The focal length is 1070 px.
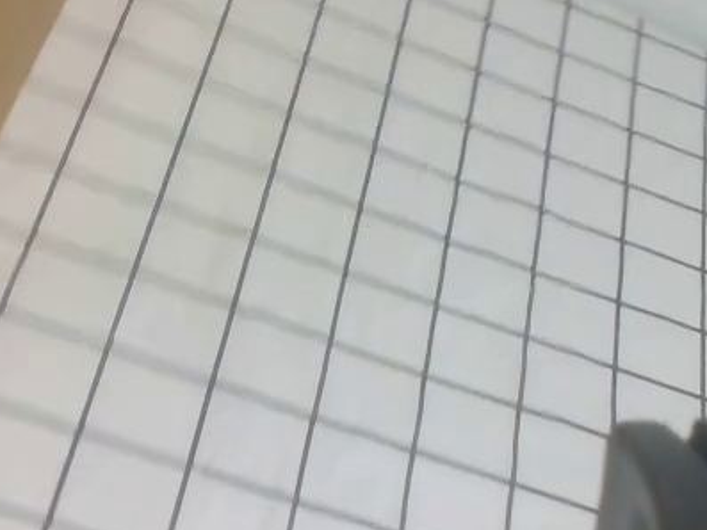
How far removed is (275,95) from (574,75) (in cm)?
19.0

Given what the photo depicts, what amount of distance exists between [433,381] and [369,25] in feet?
0.72

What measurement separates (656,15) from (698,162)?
0.351 feet

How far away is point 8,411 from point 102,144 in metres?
0.14

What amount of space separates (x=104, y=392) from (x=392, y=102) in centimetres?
23.6

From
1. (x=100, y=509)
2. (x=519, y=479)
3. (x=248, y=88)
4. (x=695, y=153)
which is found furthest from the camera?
(x=695, y=153)

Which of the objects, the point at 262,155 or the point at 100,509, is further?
the point at 262,155

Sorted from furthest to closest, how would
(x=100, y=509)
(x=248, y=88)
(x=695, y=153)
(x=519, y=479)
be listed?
1. (x=695, y=153)
2. (x=248, y=88)
3. (x=519, y=479)
4. (x=100, y=509)

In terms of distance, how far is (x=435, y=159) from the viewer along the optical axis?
57.8 centimetres

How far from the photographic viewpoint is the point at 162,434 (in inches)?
17.62

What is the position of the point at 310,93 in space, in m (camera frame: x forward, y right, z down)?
(0.573, -0.023, -0.091)

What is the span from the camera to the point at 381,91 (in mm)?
591

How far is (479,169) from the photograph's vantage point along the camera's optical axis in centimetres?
58.4

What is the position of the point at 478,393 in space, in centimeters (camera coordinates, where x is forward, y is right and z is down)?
(51.0, 5.8, 6.1)

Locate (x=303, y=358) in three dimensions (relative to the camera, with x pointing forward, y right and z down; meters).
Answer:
(0.489, -0.023, 0.043)

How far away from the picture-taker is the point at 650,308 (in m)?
0.57

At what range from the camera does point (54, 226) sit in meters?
0.48

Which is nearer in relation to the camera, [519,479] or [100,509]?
[100,509]

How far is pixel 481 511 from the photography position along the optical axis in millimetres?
478

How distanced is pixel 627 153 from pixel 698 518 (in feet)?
1.82

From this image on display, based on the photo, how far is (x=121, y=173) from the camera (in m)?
0.51

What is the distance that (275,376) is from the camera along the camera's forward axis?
479mm

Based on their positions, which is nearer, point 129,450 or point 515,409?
point 129,450
